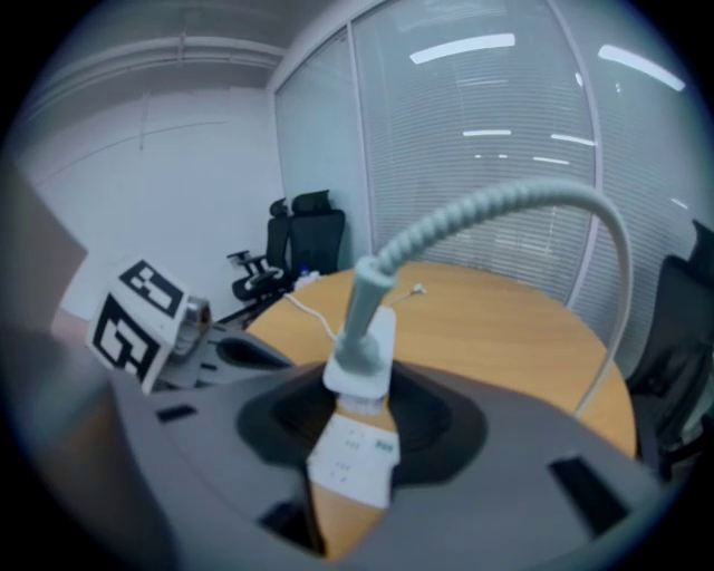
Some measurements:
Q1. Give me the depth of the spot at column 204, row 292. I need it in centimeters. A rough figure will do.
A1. 131 centimeters

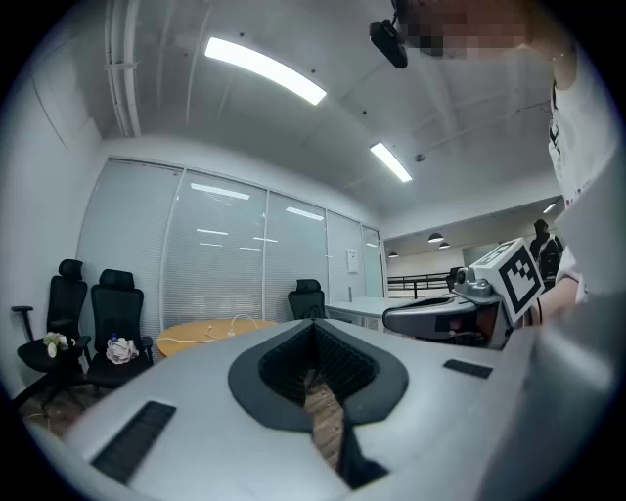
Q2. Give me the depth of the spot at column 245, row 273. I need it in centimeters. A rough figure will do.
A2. 154 centimeters

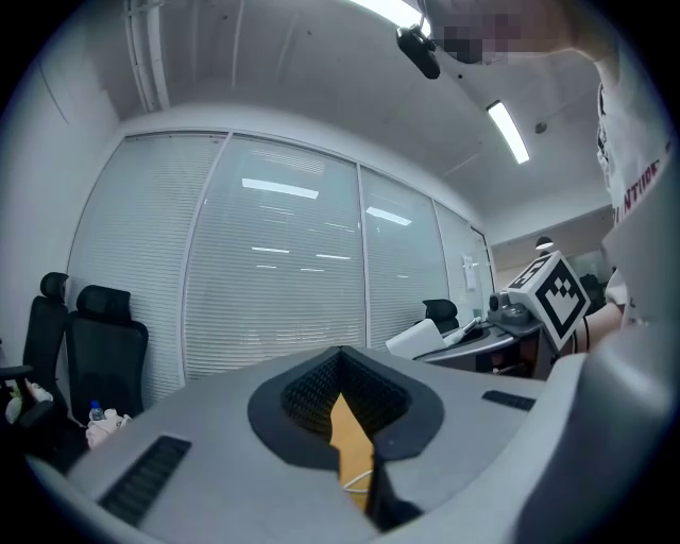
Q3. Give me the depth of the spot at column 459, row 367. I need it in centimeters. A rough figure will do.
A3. 11 centimeters

